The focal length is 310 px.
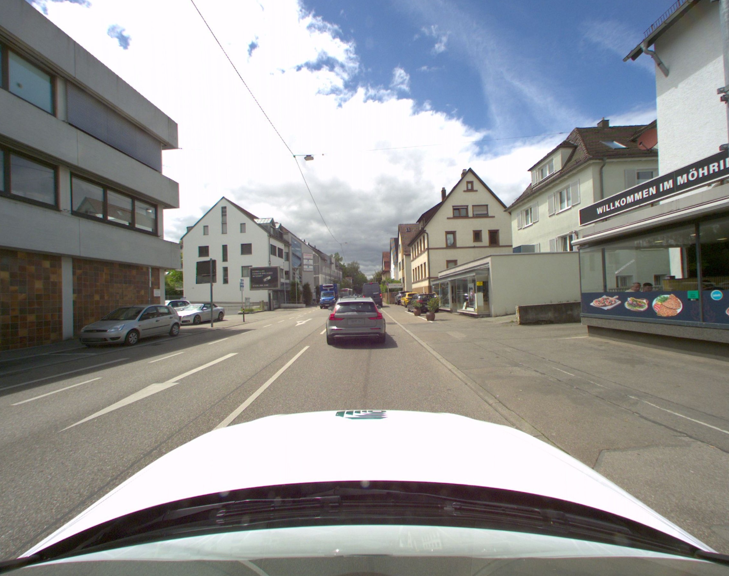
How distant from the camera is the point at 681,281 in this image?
28.9ft

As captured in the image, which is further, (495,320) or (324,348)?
(495,320)

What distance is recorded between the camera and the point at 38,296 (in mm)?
11311

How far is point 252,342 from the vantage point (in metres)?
10.3

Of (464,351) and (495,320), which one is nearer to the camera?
(464,351)

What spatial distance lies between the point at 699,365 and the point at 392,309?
2482cm

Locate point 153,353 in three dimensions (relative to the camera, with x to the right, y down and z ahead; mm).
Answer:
(-6371, 1951, 9139)

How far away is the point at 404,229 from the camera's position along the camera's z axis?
50.8 m

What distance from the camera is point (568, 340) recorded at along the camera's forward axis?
871 centimetres

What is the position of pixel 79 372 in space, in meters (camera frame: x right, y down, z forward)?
(-6.45, 1.90, 6.81)

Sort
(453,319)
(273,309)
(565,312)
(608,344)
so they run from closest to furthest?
(608,344)
(565,312)
(453,319)
(273,309)

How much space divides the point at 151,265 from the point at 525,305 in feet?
59.6

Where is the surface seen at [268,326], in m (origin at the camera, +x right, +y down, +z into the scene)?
(-5.18, 2.07, 16.56)

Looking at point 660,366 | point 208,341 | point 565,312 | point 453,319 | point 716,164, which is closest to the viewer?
point 716,164

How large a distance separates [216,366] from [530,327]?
34.9ft

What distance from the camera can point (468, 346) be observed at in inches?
333

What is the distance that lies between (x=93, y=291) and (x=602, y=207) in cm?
1916

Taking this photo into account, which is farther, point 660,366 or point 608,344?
point 608,344

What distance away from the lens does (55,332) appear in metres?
11.8

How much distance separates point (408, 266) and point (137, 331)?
38981 mm

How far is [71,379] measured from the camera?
6.22 m

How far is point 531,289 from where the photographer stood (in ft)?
51.2

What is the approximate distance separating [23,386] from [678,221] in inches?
527
